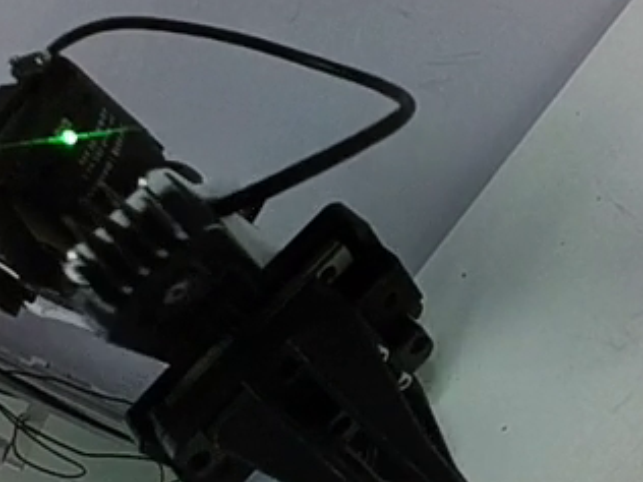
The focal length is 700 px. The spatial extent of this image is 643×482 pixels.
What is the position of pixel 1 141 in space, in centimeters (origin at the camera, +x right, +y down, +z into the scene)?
(-11.0, -3.4, 22.4)

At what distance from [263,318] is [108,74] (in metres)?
0.53

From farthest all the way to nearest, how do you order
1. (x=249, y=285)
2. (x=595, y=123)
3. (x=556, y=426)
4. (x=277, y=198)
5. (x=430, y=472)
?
1. (x=277, y=198)
2. (x=595, y=123)
3. (x=556, y=426)
4. (x=249, y=285)
5. (x=430, y=472)

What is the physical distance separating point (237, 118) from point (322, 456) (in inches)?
21.78

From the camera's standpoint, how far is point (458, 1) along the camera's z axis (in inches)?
27.03

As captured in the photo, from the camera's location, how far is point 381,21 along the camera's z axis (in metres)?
0.69

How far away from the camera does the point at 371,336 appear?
0.653 feet

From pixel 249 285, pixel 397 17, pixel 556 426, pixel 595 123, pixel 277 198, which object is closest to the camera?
pixel 249 285

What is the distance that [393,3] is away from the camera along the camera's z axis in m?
0.68

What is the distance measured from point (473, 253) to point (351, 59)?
232 millimetres

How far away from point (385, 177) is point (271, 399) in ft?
1.89

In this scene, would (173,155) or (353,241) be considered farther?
(173,155)

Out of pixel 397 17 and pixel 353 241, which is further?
pixel 397 17

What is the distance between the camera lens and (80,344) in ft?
2.57

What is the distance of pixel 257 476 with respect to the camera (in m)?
0.83

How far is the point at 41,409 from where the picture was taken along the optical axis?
31.93 inches

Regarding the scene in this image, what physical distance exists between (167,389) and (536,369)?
15.07 inches

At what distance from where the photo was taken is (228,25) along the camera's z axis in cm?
66.8

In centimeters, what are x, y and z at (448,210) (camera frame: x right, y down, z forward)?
(14.3, -3.5, 78.0)

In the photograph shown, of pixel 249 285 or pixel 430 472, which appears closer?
pixel 430 472

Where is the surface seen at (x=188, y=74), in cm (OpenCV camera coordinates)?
(-13.5, -16.5, 67.9)

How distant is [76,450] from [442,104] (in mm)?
618

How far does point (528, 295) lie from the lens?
579mm
